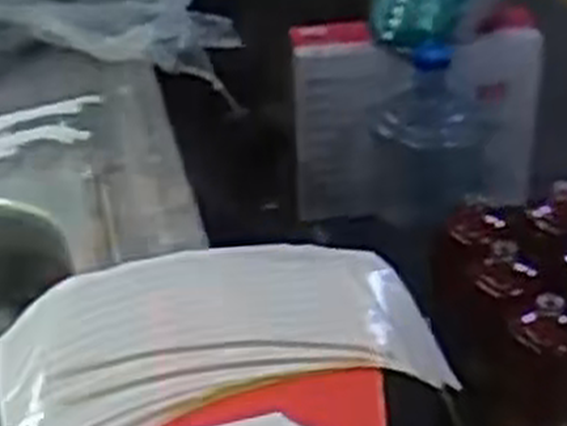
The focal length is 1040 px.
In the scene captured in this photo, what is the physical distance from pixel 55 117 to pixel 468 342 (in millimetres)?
473

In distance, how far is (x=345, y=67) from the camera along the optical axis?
82.73 inches

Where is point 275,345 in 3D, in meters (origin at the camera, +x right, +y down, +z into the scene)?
(-0.005, 0.083, 0.659)

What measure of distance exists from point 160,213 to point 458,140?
126.2 centimetres

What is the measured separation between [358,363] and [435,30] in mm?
1548

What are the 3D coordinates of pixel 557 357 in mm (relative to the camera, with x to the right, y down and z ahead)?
(272, 145, 1080)

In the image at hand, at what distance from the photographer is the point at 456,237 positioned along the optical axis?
1169mm

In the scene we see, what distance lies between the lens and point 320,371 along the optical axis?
64.7 cm

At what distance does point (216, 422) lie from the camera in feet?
2.001

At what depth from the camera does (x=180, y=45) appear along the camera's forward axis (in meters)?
1.097

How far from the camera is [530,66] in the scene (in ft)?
7.363

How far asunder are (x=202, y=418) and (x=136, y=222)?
254mm

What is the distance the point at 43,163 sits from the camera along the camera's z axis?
0.895m

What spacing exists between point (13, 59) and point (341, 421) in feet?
1.996

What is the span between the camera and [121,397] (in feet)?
2.050

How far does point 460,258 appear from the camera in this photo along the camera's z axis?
1155 millimetres

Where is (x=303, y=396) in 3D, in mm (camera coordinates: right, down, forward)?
(12, 111, 630)
